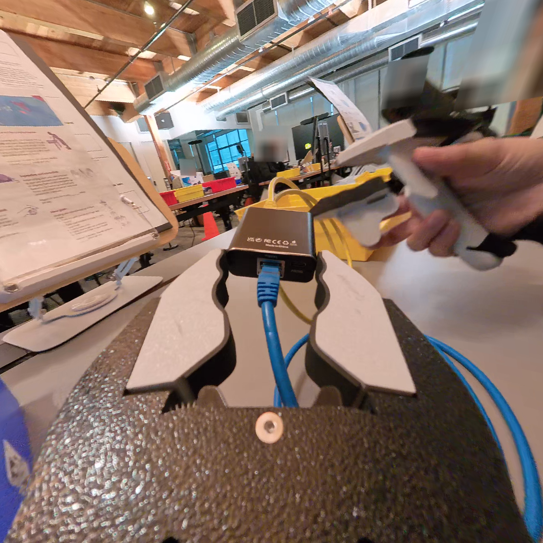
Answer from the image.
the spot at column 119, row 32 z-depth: 138.5 inches
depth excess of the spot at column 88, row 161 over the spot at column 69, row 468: 13.7 inches
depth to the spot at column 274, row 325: 4.2 inches
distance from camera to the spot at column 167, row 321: 3.1 inches
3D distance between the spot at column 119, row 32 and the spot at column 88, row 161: 201.0 inches
